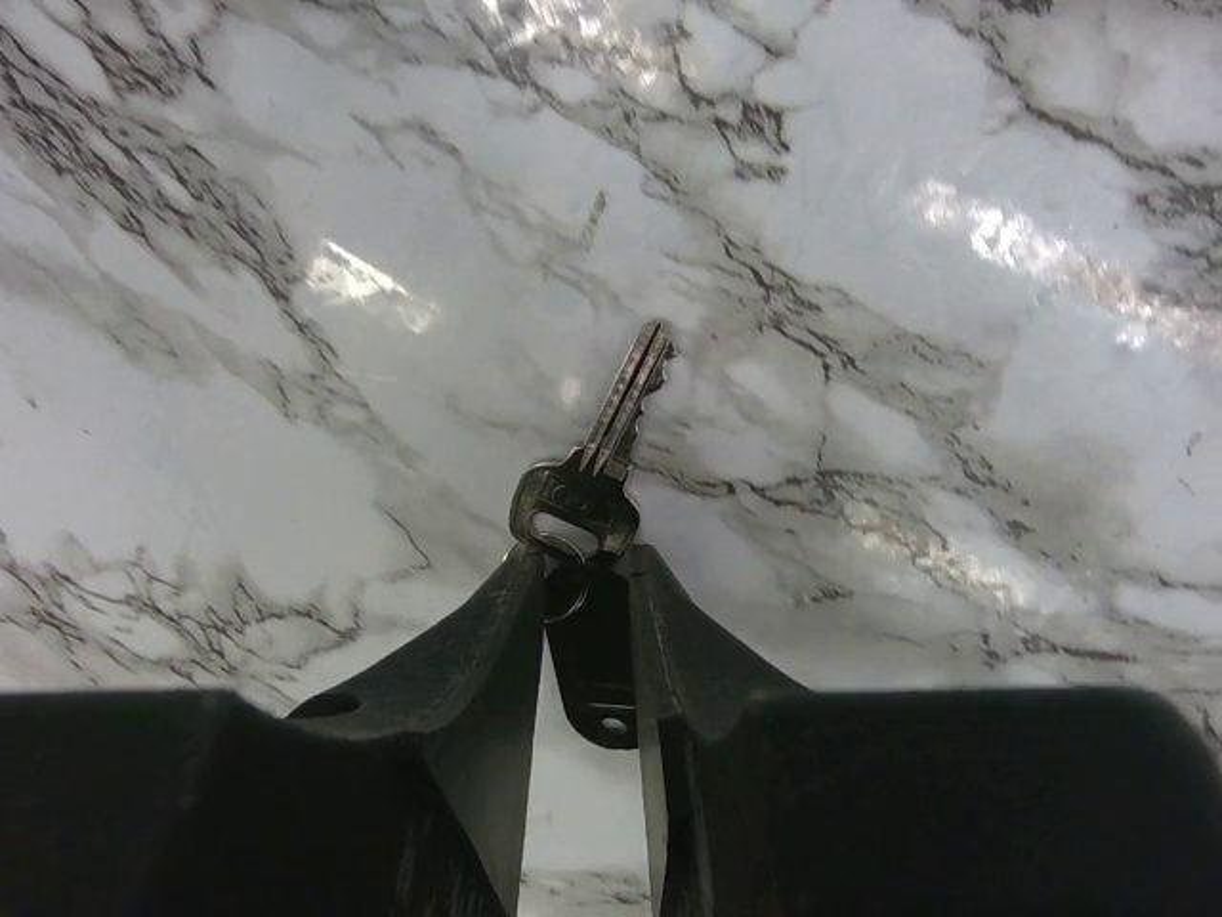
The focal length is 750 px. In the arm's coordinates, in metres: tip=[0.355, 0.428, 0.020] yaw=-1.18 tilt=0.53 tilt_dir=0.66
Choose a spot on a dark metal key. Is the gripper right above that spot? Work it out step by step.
Dark metal key: at (608, 449)
Where the gripper would land: (585, 561)
Offset right in the picture ~ 0.005 m
Offset up in the picture ~ 0.022 m
Picture right, in the arm's axes = (cos(yaw), sin(yaw)) = (cos(-1.18), sin(-1.18)) = (0.381, -0.925)
Picture up, in the arm's axes = (-sin(yaw), cos(yaw)) = (0.925, 0.381)
Move = offset right * picture right + offset up * picture up = 0.005 * (0.381, -0.925) + 0.022 * (0.925, 0.381) = (0.022, 0.004) m
Goal = tip + move = (0.355, 0.428) + (0.022, 0.004) = (0.377, 0.432) m
Distance to move = sqrt(0.022**2 + 0.004**2) = 0.022 m
Lined up (within 0.02 m)? 0.022 >= 0.02, so no
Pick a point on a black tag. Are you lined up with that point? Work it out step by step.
Black tag: at (596, 660)
Where the gripper would land: (585, 561)
Offset right in the picture ~ 0.002 m
Offset up in the picture ~ -0.024 m
Picture right, in the arm's axes = (cos(yaw), sin(yaw)) = (cos(-1.18), sin(-1.18)) = (0.381, -0.925)
Picture up, in the arm's axes = (-sin(yaw), cos(yaw)) = (0.925, 0.381)
Move = offset right * picture right + offset up * picture up = 0.002 * (0.381, -0.925) + (-0.024) * (0.925, 0.381) = (-0.021, -0.011) m
Goal = tip + move = (0.355, 0.428) + (-0.021, -0.011) = (0.334, 0.417) m
Distance to move = sqrt((-0.021)**2 + (-0.011)**2) = 0.024 m
Lined up (within 0.02 m)? 0.024 >= 0.02, so no
